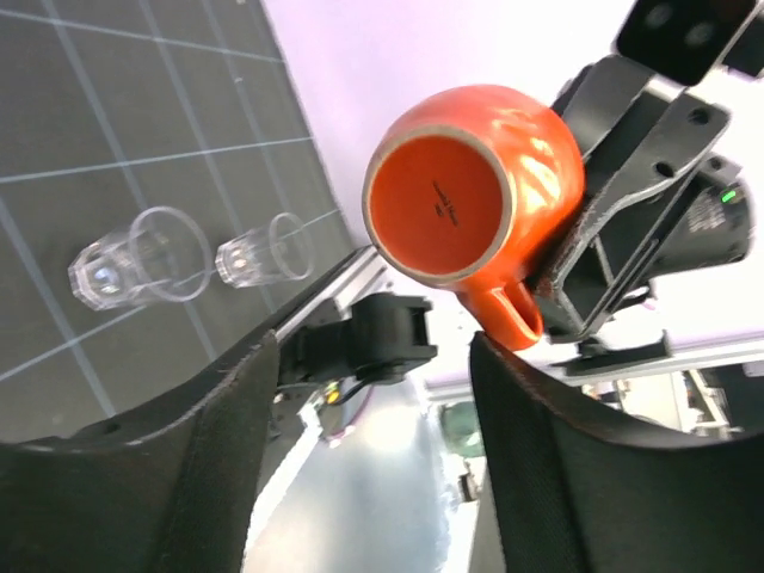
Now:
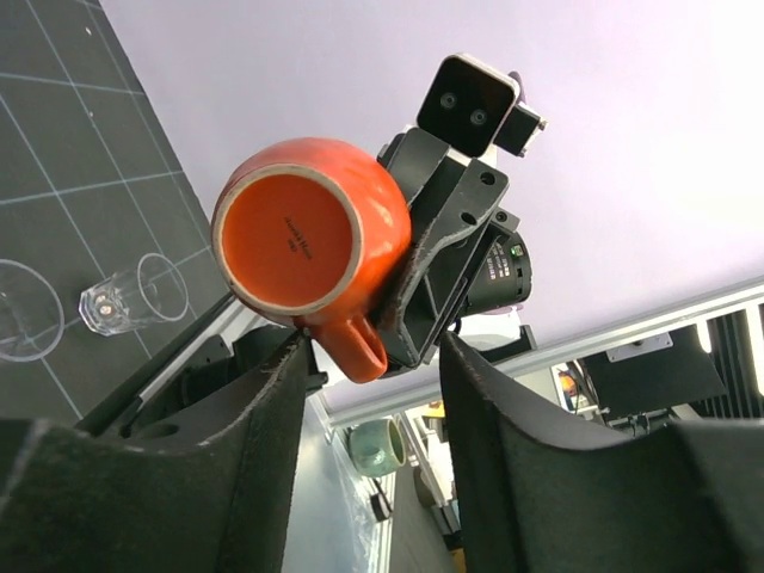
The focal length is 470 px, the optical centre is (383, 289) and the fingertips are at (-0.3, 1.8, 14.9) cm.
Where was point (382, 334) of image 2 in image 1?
[540, 303]
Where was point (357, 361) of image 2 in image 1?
[505, 329]
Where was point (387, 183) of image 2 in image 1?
[555, 135]
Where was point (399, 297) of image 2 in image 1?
[554, 270]
